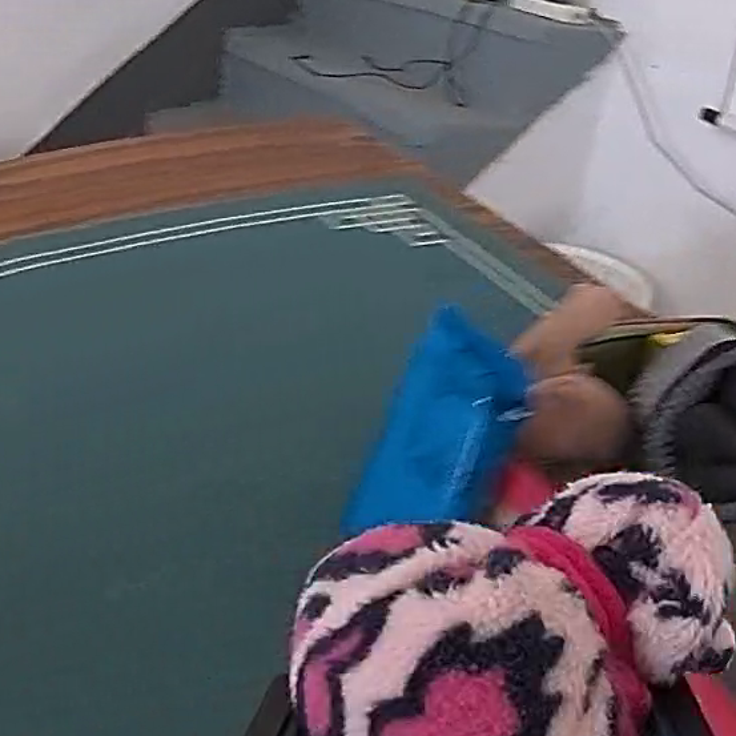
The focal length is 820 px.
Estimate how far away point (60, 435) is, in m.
0.320
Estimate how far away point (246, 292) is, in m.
0.432
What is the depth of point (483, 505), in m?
0.252
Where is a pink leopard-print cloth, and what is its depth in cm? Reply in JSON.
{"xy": [455, 695], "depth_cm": 9.1}
